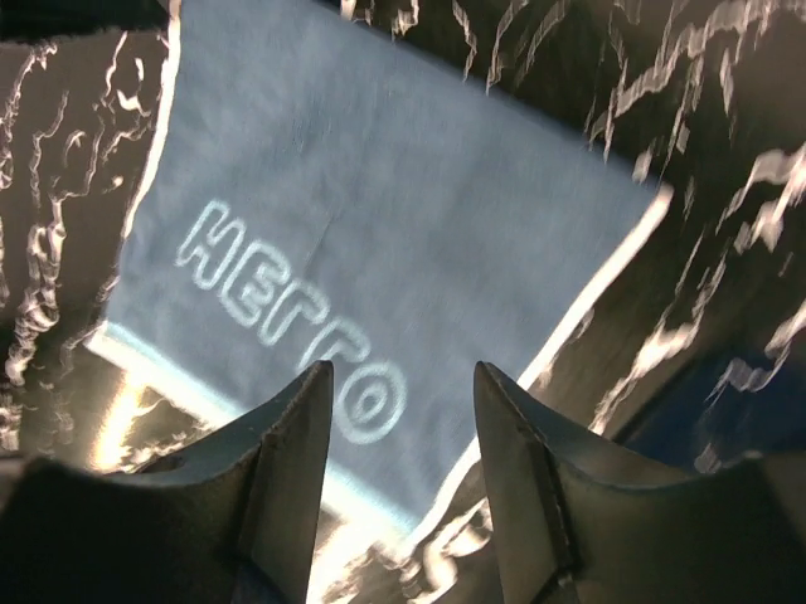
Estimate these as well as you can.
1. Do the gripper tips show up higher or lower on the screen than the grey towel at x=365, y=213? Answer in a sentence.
In the image, the gripper tips appear lower than the grey towel at x=365, y=213.
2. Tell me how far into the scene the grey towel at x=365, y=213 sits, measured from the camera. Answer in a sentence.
The grey towel sits 261 millimetres from the camera.
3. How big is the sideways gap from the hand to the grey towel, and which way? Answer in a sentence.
To be in line with the grey towel, the fingertips should slide 20 millimetres left.
